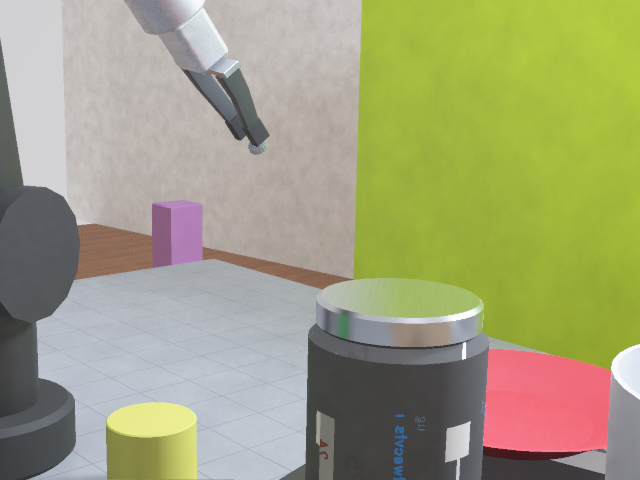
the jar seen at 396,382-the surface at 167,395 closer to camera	The jar seen at 396,382.
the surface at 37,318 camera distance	534 mm.
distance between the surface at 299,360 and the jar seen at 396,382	367 mm.
